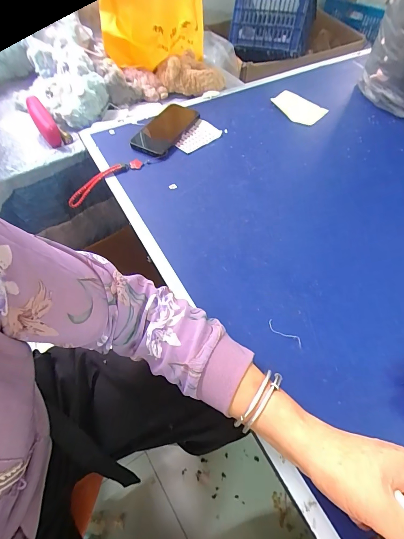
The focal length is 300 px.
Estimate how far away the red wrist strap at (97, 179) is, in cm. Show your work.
Edge pixels: (68, 204), (139, 160)
Actual size ≈ 15.4 cm
Apparent size = √((139 - 68)² + (204 - 160)²) = 84 px
Distance = focal length · actual size / apparent size = 300 · 15.4 / 84 = 55.0 cm
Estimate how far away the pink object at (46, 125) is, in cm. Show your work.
Edge pixels: (29, 96), (59, 147)
Actual size ≈ 12.4 cm
Apparent size = √((59 - 29)² + (147 - 96)²) = 59 px
Distance = focal length · actual size / apparent size = 300 · 12.4 / 59 = 63.1 cm
